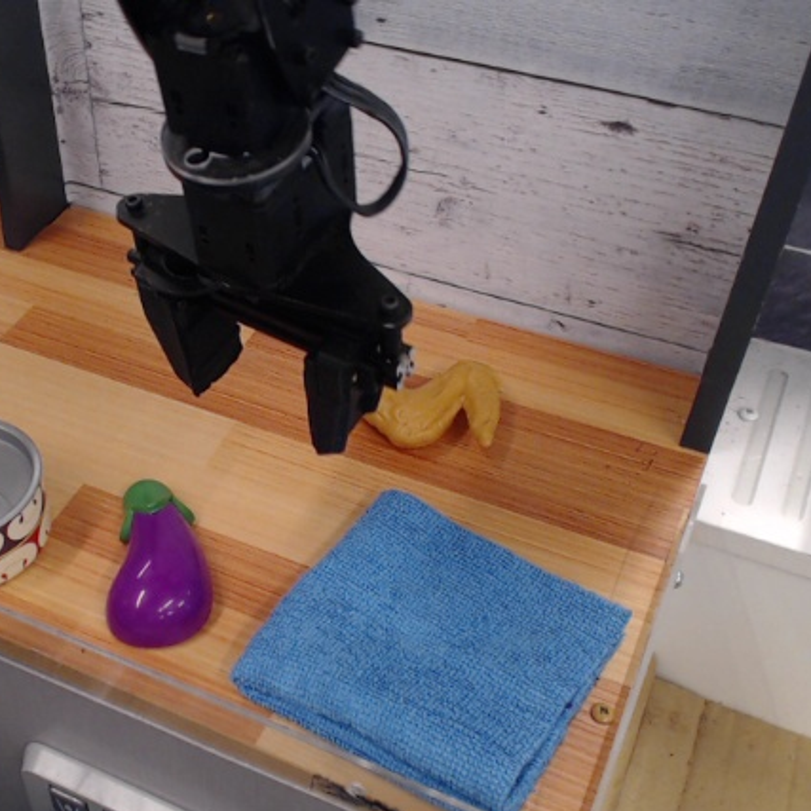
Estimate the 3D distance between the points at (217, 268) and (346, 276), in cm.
3.8
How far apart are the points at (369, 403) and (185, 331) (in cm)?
6.4
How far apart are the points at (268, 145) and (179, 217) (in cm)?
6.5
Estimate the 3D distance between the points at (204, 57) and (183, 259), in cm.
9.4
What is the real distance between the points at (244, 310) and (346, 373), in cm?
4.4
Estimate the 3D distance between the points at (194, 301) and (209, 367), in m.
0.03
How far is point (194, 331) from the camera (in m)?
0.38
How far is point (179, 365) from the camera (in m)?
0.39
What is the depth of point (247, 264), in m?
0.33
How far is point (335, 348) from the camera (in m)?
0.33
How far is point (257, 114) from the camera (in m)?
0.28
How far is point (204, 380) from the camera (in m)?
0.40
